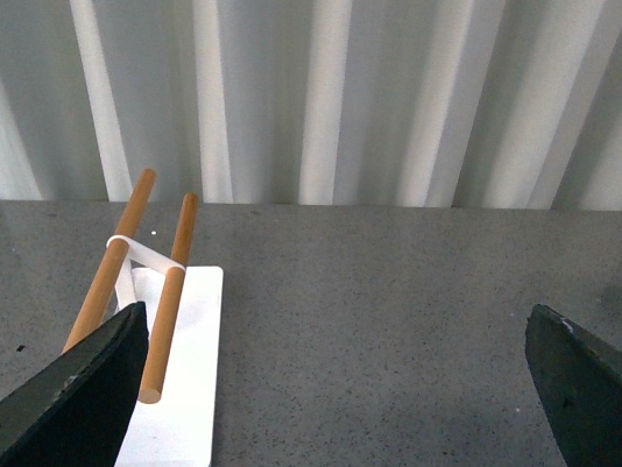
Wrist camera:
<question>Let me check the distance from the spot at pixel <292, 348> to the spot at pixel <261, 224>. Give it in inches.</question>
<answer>9.4</answer>
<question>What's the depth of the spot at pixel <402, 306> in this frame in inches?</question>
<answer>20.7</answer>
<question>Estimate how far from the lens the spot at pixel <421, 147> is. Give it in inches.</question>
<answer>26.8</answer>
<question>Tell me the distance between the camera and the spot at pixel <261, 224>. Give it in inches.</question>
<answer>25.8</answer>
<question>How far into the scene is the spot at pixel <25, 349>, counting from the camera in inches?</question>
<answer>17.0</answer>
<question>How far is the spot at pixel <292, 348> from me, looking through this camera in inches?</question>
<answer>18.2</answer>
